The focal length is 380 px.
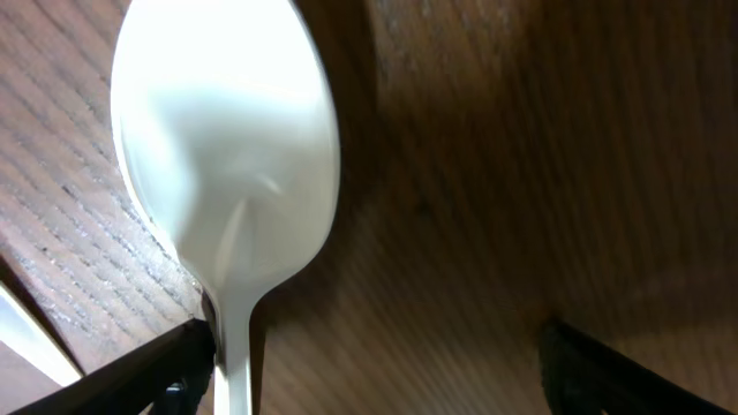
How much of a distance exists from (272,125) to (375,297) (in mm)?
47

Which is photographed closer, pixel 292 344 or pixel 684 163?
pixel 684 163

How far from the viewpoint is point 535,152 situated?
71 mm

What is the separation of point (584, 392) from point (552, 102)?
0.191 ft

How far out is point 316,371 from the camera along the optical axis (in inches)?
4.11

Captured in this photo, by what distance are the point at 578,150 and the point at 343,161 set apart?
0.045 metres

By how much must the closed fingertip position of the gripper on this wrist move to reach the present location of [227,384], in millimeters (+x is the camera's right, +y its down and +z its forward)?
(-38, 14, 6)

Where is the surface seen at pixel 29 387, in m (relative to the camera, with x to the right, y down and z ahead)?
(-0.103, 0.054, 0.112)

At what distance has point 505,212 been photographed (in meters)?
0.078

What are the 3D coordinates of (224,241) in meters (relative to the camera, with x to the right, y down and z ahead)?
(-0.031, 0.007, 0.080)

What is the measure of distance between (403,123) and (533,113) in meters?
0.024

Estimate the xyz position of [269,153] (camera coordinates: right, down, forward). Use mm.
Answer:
(-19, -10, 70)

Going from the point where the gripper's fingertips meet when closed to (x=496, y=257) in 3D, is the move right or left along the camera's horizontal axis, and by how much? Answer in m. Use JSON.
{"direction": "right", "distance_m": 0.029}

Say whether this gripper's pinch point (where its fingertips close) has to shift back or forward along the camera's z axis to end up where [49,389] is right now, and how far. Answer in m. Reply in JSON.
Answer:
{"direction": "forward", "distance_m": 0.017}

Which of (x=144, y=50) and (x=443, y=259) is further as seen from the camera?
(x=443, y=259)

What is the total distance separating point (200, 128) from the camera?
0.224 feet

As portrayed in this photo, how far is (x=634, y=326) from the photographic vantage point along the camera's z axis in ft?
0.302

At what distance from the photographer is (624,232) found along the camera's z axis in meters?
0.079

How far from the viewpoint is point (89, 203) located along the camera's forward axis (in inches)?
3.14

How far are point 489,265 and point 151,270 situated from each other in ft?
0.259

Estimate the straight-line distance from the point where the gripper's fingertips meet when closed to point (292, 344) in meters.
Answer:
0.021

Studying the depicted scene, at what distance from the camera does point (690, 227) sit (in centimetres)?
7.8

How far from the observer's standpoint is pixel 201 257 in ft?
0.269

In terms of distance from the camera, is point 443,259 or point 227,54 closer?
point 227,54
